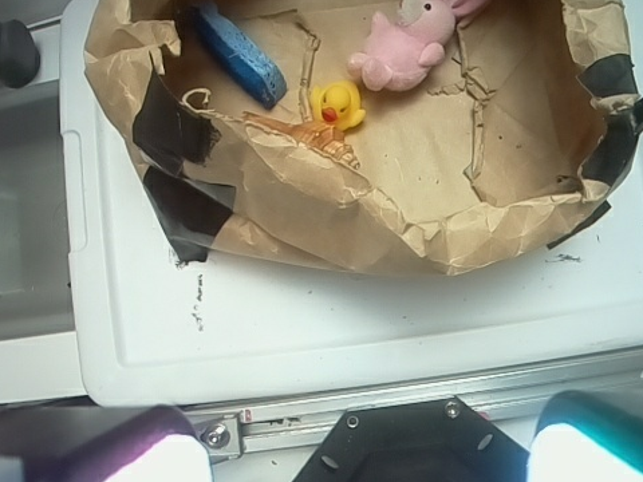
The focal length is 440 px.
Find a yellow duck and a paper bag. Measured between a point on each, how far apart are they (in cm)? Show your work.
Yellow duck: at (334, 103), depth ≈ 26.4 cm
Paper bag: at (472, 169), depth ≈ 28.3 cm
Difference in the image plane ≈ 9.5 cm
Depth difference = 28.3 - 26.4 = 1.9 cm
Distance = sqrt(difference in the image plane^2 + depth difference^2) = sqrt(9.5^2 + 1.9^2) = 9.7 cm
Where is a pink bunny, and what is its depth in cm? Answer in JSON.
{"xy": [402, 48], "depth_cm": 26.2}
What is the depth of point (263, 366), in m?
0.274
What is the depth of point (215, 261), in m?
0.279
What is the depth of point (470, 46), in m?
0.287
